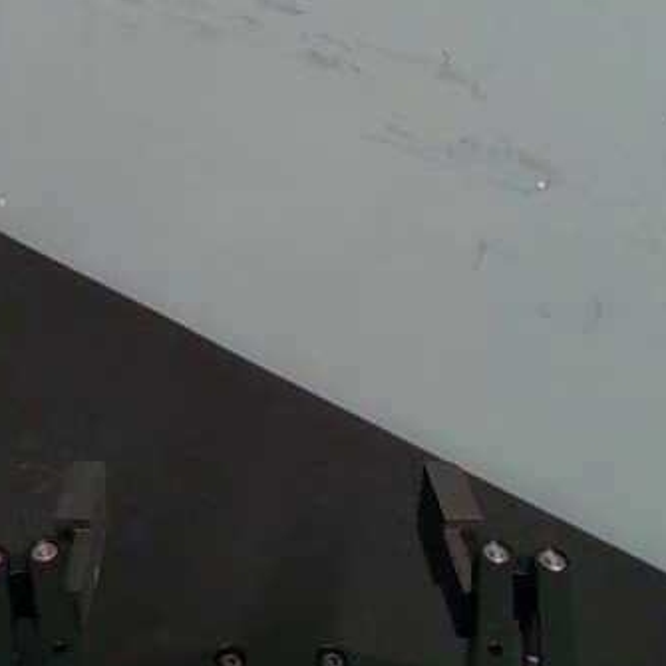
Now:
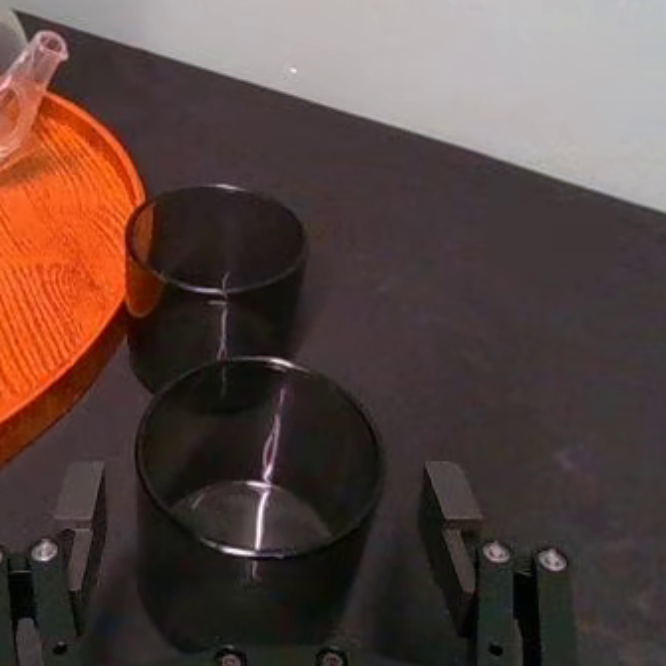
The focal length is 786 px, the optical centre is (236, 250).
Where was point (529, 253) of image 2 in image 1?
[212, 449]
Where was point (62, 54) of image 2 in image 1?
out of view
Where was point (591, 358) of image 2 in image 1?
[254, 584]
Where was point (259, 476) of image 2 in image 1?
out of view
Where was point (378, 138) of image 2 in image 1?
[80, 294]
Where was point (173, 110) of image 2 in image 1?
out of view
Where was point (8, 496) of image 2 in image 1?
out of view
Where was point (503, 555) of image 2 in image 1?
on the gripper
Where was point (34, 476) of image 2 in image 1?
out of view
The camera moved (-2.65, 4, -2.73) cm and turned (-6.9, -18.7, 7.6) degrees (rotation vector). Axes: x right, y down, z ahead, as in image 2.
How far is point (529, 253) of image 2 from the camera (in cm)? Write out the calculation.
Same point in image 1: (212, 449)
Lens distortion: small
Corrected for the turn = (212, 449) rotated by (6.9, 18.7, -7.6) degrees = (494, 342)
Parallax in y = 342 − 253 = 89 px
Pixels from centre = 342 − 250 = 92 px
Depth = (focal length × move down − pixels from centre × move ahead) / parallax = (786 × 4 − 92 × (-2.73)) / 89 = (3144 − (-251.16)) / 89 = 3395.16 / 89 = 38.1 cm
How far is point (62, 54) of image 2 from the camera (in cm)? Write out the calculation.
Same point in image 1: out of view, so can't triangulate
Estimated depth ≈ 33.3 cm
